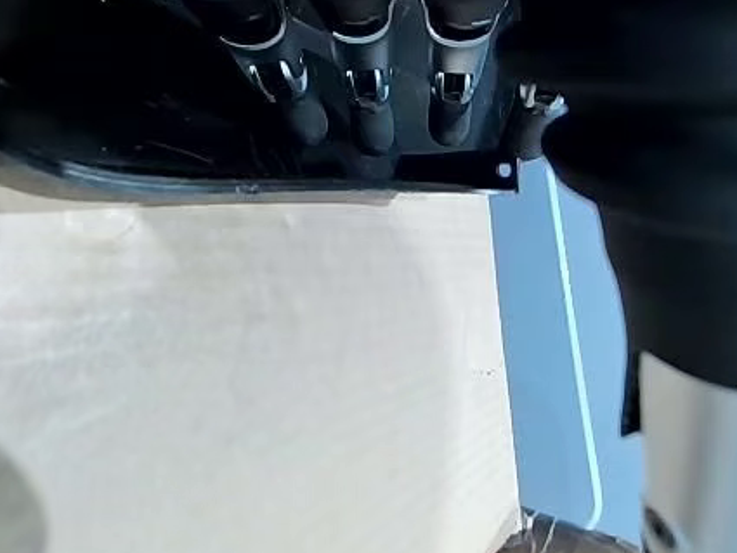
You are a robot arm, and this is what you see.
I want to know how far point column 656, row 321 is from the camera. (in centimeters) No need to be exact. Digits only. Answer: 6
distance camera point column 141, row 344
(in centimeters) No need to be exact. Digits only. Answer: 13
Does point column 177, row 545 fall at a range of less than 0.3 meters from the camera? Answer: yes
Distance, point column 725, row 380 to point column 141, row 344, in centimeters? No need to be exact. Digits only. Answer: 11
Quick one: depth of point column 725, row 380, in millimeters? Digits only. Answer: 59
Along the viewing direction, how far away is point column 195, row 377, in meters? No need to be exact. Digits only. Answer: 0.14
